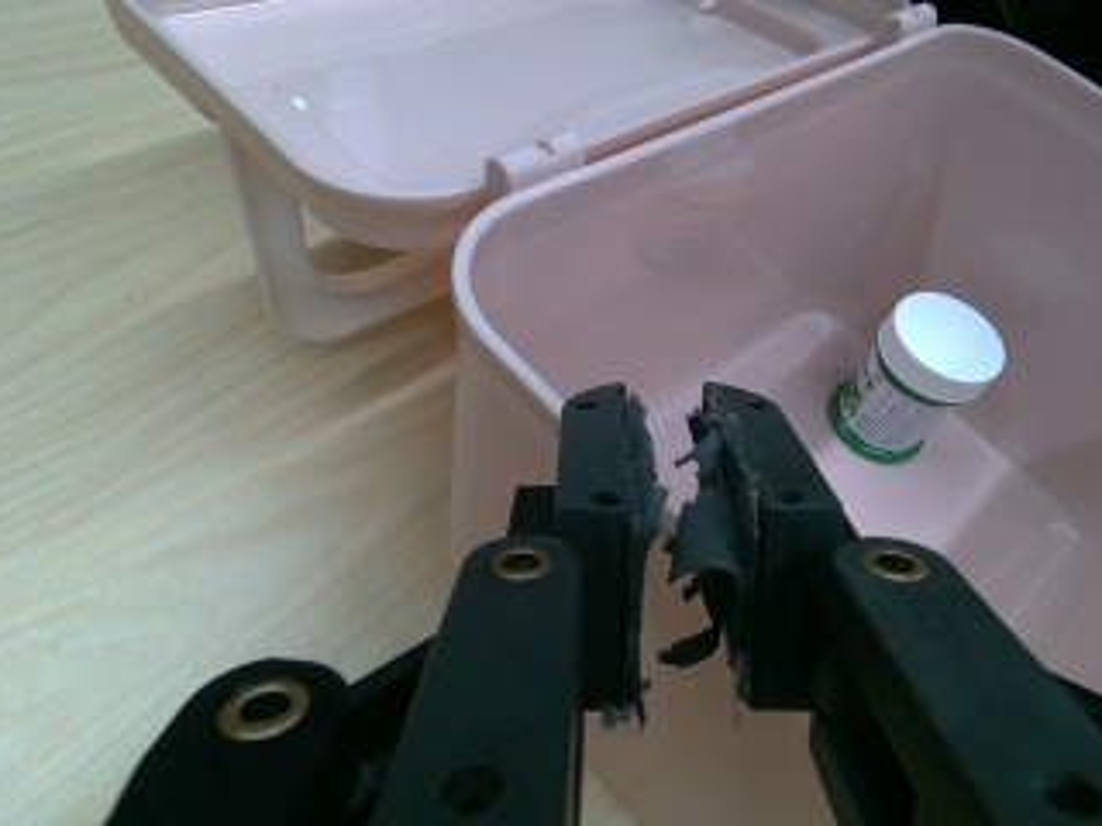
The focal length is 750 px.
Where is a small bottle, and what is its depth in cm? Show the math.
Position in the image: (934, 363)
Opposite edges: (854, 450), (973, 308)
Size in the image = √((973 − 854)² + (450 − 308)²) = 185 px
Physical size ≈ 6.6 cm
Depth = focal length × physical size / size in the image = 750 × 6.6 / 185 = 26.8 cm
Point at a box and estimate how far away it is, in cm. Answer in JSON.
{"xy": [711, 259], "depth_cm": 22.5}
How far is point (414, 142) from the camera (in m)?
0.20
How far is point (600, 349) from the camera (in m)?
0.22
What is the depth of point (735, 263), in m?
0.24
